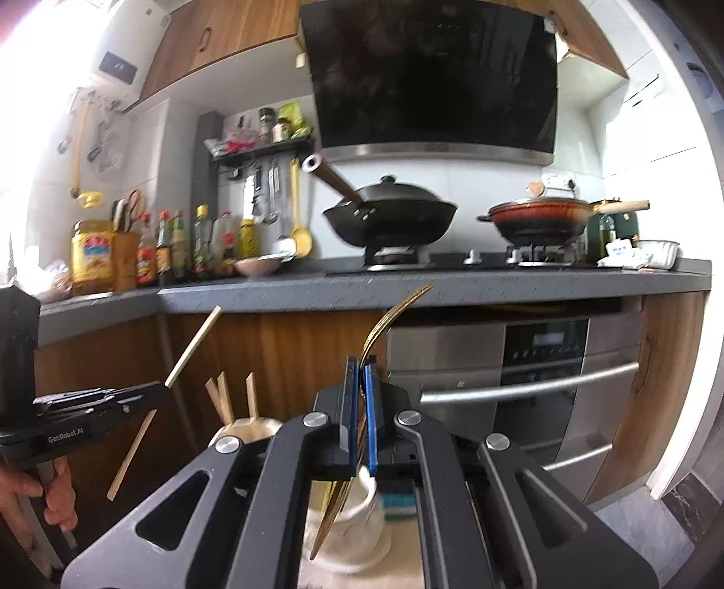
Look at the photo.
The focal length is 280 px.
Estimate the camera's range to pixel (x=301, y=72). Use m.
0.752 m
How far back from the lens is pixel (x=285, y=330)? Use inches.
18.3 in
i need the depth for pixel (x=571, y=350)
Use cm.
40.4 cm
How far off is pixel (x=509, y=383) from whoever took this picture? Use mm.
429 mm
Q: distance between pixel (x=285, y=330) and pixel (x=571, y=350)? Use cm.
53.1 cm
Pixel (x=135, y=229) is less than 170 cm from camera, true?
Yes
